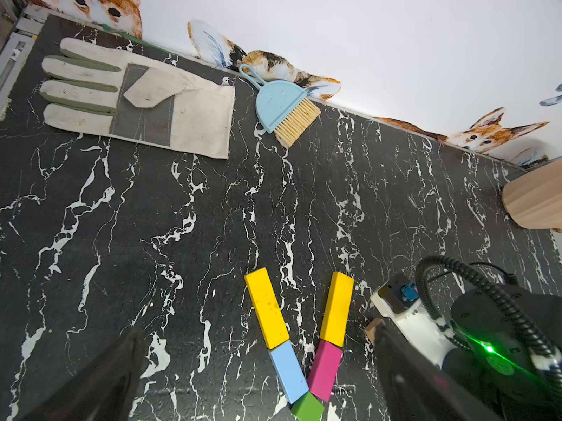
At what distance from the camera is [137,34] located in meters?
0.370

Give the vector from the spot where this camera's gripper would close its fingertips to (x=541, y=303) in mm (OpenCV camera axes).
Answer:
(189, 12, 86)

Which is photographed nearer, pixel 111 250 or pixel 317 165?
pixel 111 250

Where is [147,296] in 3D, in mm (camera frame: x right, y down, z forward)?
(-160, 96, 269)

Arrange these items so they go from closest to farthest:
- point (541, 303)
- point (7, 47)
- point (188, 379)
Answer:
point (541, 303)
point (188, 379)
point (7, 47)

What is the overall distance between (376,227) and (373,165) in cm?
11.5

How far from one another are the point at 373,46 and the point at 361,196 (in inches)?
9.21

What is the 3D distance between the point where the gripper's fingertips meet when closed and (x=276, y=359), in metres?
0.233

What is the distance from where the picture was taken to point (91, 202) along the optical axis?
27.1 centimetres

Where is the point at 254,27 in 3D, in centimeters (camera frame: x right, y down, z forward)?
(-4.4, -27.4, 36.7)

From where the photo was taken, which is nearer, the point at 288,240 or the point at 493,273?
the point at 288,240

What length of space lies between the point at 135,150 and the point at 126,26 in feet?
0.712

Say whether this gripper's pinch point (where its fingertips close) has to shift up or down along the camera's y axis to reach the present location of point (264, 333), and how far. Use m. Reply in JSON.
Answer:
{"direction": "down", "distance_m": 0.097}

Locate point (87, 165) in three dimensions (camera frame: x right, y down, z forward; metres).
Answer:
(-0.248, -0.054, 0.279)

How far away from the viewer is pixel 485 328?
0.190 meters

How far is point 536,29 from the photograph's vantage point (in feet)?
1.240

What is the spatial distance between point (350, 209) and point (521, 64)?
1.200 ft

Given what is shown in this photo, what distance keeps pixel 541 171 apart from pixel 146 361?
0.770 metres

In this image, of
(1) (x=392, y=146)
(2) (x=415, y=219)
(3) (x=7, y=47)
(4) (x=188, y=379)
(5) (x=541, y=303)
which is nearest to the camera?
(5) (x=541, y=303)

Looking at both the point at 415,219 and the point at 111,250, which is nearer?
the point at 111,250

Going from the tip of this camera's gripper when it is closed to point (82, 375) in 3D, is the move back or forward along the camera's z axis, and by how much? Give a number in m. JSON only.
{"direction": "back", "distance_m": 0.032}

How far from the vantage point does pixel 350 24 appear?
1.212ft

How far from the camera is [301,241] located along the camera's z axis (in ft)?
1.198

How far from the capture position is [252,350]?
0.300 m

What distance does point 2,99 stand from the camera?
262 mm

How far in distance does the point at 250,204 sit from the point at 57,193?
240mm

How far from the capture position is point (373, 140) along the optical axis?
48.4 centimetres
